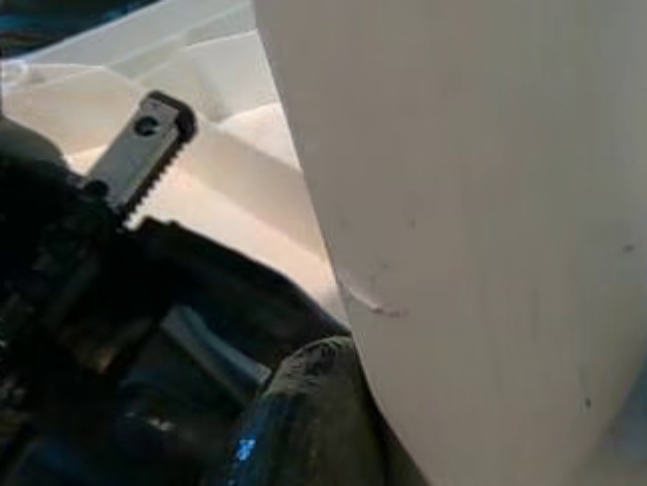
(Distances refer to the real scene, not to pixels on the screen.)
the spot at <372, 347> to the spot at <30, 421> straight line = 99 millimetres
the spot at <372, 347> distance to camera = 80 millimetres
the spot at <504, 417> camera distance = 76 millimetres
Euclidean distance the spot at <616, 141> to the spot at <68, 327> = 118 millimetres
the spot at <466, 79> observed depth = 62 millimetres
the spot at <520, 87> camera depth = 62 millimetres
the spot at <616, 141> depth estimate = 66 millimetres
